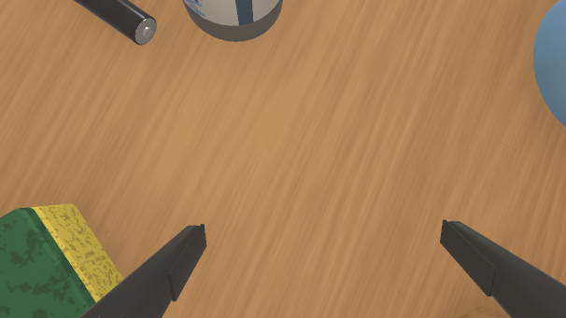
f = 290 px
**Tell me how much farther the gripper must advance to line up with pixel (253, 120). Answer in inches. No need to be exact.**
1

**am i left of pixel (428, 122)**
Yes.

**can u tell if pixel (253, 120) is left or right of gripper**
left

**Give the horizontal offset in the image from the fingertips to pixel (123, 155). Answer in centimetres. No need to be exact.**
left 9

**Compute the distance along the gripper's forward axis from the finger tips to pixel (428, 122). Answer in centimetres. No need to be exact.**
4

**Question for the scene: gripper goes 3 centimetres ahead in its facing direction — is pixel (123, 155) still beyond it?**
No.

